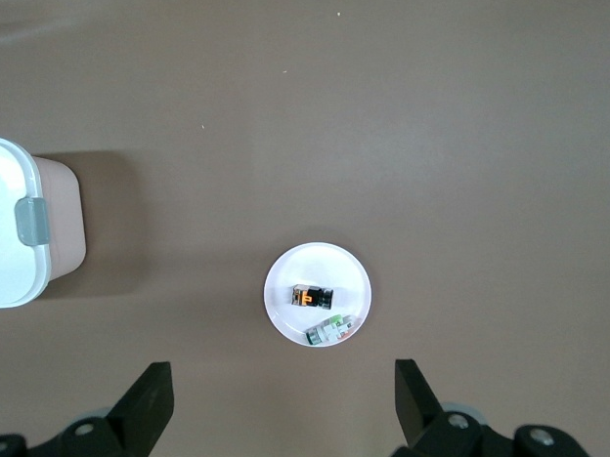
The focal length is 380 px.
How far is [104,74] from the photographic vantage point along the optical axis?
2.118 ft

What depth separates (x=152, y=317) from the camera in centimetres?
68.2

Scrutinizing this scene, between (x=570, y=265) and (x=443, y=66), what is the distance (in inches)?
15.92

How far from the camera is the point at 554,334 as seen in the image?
0.657m

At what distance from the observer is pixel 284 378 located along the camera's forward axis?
683mm

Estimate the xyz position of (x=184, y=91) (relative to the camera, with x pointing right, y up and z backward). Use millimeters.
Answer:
(-205, 234, -643)

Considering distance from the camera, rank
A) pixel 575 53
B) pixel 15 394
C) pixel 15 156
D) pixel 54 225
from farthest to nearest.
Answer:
pixel 15 394
pixel 575 53
pixel 54 225
pixel 15 156

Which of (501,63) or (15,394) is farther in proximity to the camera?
(15,394)

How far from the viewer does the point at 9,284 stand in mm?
522

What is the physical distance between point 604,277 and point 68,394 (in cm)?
98.8

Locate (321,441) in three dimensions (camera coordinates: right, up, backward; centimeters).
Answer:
(3.0, -39.5, -69.2)

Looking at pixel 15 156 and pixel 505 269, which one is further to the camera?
pixel 505 269

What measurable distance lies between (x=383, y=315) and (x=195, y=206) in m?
0.383

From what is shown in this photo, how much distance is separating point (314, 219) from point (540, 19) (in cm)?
49.4

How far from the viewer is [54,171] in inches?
23.37

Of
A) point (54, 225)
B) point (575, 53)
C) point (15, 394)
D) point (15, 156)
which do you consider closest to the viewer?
point (15, 156)

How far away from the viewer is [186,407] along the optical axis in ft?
2.283

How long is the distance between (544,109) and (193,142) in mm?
595

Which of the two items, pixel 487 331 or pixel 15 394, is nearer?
pixel 487 331

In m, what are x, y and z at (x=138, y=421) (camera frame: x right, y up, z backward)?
(-0.053, -0.062, -0.120)

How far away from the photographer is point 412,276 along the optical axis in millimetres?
657

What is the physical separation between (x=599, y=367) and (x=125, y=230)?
874 mm

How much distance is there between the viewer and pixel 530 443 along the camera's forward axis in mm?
92
